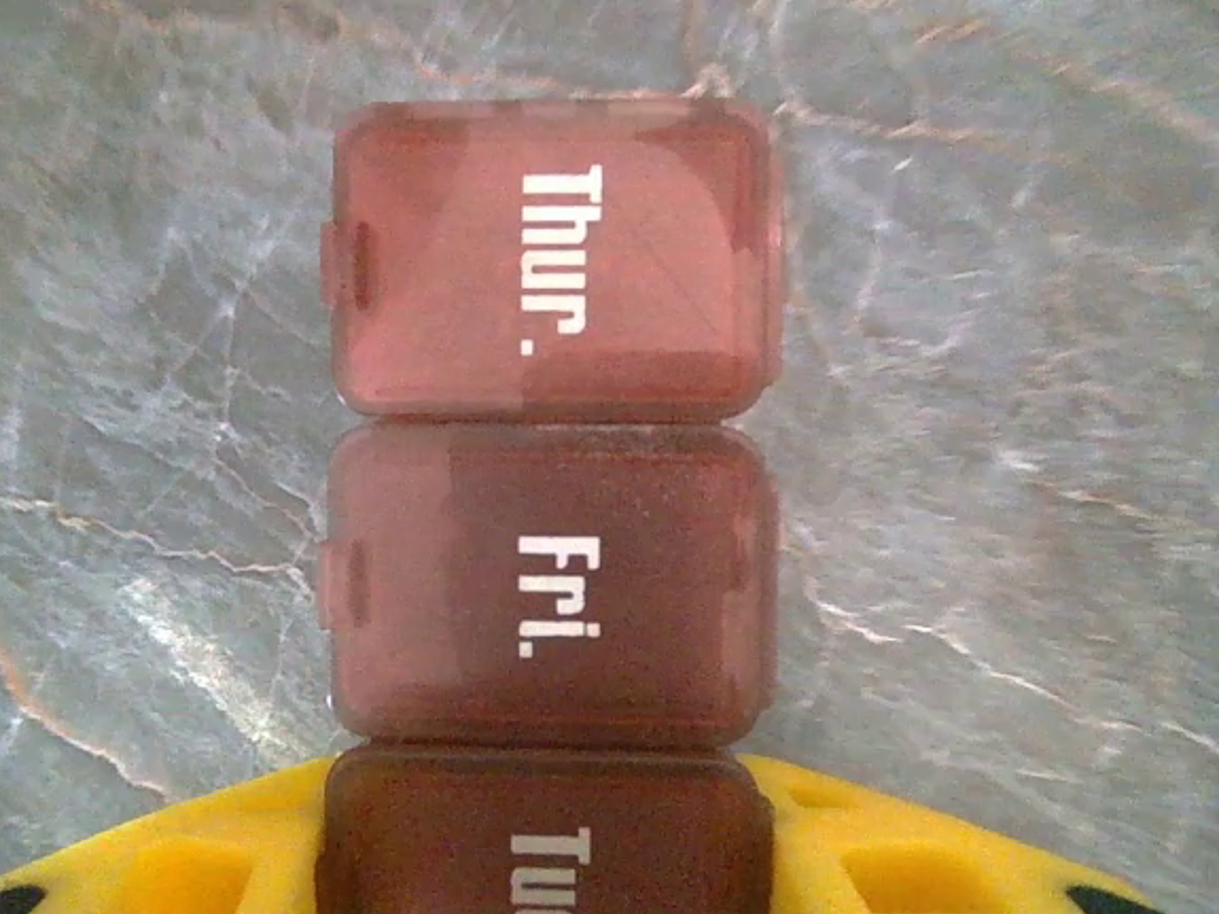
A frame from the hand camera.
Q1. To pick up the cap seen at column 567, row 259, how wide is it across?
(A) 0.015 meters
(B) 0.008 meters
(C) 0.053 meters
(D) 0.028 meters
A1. D

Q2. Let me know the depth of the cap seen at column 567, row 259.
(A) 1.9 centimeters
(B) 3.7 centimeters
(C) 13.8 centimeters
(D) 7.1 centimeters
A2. D

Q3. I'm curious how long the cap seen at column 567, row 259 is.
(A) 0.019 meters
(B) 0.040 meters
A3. B

